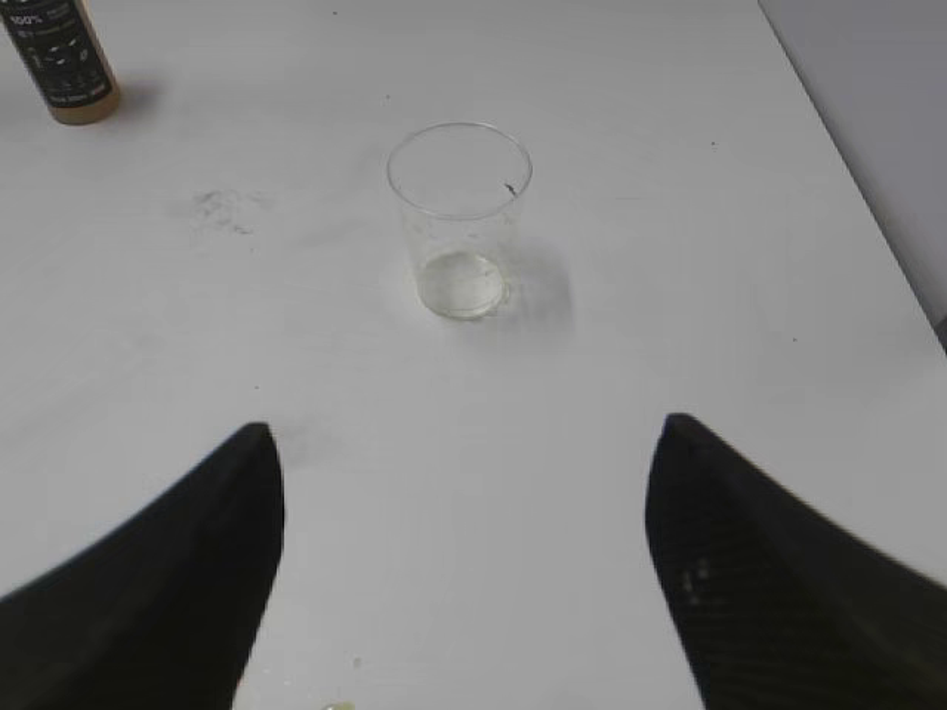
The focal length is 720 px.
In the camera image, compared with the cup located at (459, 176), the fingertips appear lower.
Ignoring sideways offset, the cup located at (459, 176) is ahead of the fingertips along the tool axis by 31 centimeters.
